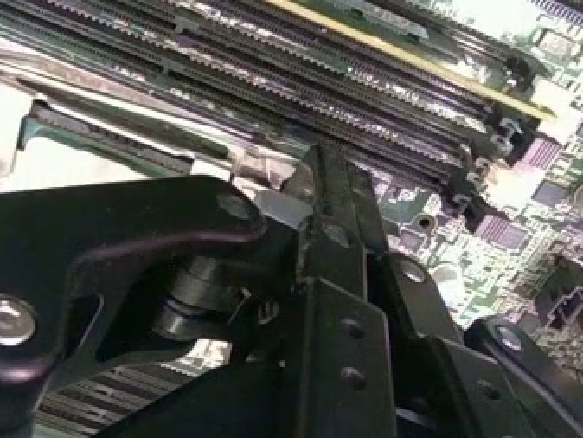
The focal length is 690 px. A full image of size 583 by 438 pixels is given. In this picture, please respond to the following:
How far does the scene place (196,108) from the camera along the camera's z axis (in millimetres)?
164

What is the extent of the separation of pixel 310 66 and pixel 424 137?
0.03m

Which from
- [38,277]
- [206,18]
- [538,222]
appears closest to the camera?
[38,277]

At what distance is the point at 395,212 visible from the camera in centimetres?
17.6

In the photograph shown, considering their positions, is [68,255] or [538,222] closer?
[68,255]

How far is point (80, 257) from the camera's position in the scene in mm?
83

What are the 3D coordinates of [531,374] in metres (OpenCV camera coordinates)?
(0.039, 0.025, 0.111)

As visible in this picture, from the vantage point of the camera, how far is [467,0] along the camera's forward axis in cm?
14.8

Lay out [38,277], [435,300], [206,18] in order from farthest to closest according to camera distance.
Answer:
1. [206,18]
2. [435,300]
3. [38,277]

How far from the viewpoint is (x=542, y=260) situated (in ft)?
0.59

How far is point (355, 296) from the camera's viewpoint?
0.10 m

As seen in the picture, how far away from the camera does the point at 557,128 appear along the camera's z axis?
0.479 feet

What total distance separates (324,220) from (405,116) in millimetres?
49

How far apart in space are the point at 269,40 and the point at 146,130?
37 mm

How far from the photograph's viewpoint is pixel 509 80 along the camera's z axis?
5.26 inches

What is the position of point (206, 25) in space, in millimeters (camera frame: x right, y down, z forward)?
(-19, -43, 152)

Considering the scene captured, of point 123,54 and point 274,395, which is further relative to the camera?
point 123,54

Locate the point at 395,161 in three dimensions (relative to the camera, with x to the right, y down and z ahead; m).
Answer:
(0.025, -0.014, 0.166)

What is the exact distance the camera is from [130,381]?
8.07 inches

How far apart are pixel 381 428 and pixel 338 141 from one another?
0.10m

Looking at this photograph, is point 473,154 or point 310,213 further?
point 473,154

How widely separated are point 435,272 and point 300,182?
5.4cm

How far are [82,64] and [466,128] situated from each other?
0.298 feet
